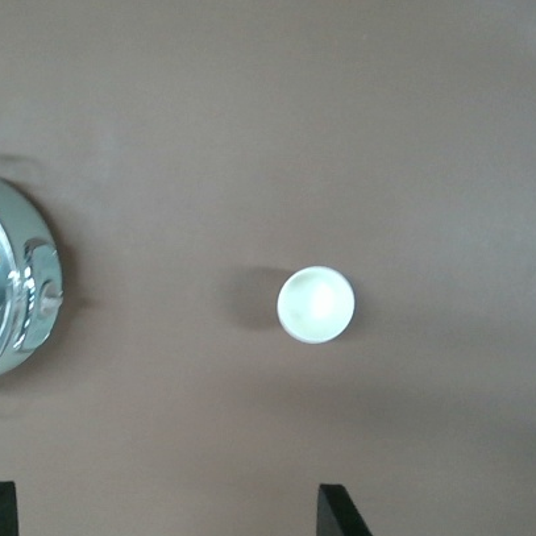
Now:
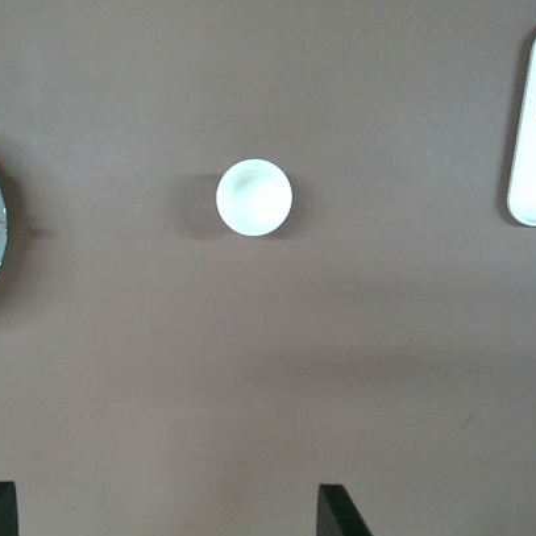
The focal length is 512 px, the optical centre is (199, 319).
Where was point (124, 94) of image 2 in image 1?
[193, 180]
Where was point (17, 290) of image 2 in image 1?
[58, 357]
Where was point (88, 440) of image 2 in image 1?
[109, 516]
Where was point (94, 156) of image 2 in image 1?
[154, 235]
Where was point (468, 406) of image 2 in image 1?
[501, 527]
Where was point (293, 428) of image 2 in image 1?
hidden
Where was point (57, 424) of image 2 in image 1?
[79, 496]
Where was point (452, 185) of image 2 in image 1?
[507, 306]
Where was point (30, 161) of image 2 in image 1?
[90, 232]
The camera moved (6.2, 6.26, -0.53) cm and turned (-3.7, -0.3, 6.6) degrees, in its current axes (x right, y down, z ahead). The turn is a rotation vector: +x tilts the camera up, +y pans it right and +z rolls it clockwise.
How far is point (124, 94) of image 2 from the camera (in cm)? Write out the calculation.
Match in image 1: (193, 180)
Lens distortion: small
With the camera's turn undone = (193, 180) rotated by (3.7, 0.3, -6.6) degrees = (177, 145)
Shift in x = 177 - 124 = 53 px
Pixels from centre = 177 - 199 = -22 px
Depth = (focal length × move right - pixels from centre × move ahead) / shift = (512 × 6.2 - (-22) × (-0.53)) / 53 = (3174.4 - 11.66) / 53 = 3162.74 / 53 = 59.7 cm
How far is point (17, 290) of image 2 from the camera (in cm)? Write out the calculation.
Match in image 1: (58, 357)
Lens distortion: small
With the camera's turn undone = (58, 357) rotated by (3.7, 0.3, -6.6) degrees = (65, 340)
Shift in y = 340 - 290 = 50 px
Pixels from centre = 340 - 319 = 21 px
Depth = (focal length × move down - pixels from centre × move ahead) / shift = (512 × 6.26 - 21 × (-0.53)) / 50 = (3205.12 - (-11.13)) / 50 = 3216.25 / 50 = 64.3 cm
